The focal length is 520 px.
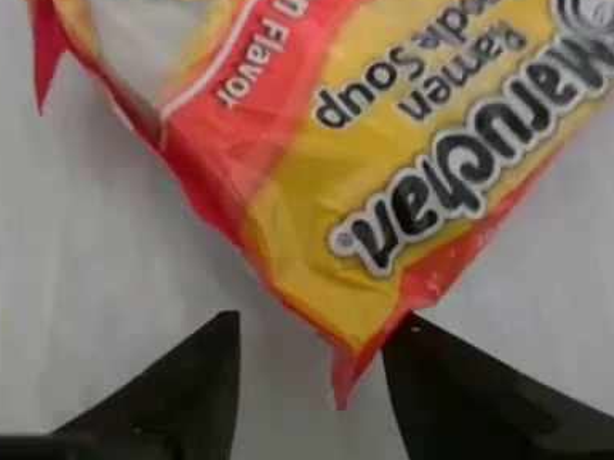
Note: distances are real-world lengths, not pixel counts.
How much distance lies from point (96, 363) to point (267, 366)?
0.04 metres

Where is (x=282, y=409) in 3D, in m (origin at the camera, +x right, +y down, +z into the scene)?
(-0.006, 0.041, 0.117)

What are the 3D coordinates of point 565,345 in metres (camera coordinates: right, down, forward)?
(0.061, 0.028, 0.128)

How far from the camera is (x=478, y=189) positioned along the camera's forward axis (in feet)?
0.34

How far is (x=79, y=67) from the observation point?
132mm

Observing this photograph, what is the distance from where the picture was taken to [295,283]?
0.09m

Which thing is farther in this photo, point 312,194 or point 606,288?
point 606,288

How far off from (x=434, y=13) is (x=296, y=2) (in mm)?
29

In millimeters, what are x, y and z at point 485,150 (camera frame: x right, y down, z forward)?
(34, -15, 105)

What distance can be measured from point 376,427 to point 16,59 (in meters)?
0.13

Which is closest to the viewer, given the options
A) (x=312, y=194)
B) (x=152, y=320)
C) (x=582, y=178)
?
(x=312, y=194)

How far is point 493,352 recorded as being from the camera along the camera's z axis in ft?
0.41

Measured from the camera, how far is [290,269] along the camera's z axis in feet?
0.30

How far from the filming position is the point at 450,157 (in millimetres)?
103

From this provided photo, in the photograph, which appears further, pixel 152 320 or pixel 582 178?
pixel 582 178

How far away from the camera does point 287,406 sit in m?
0.12

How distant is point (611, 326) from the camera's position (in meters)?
0.13

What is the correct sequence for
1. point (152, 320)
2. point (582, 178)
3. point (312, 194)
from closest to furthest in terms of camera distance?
point (312, 194) → point (152, 320) → point (582, 178)

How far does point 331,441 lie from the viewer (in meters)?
0.12

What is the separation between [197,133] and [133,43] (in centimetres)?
2.2

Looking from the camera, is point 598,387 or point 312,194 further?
point 598,387

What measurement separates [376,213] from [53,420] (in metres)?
0.09
